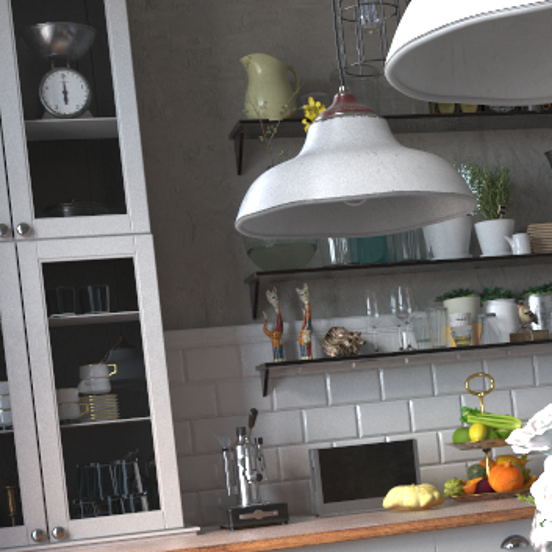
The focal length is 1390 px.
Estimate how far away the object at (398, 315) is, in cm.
475.9
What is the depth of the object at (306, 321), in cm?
465.2
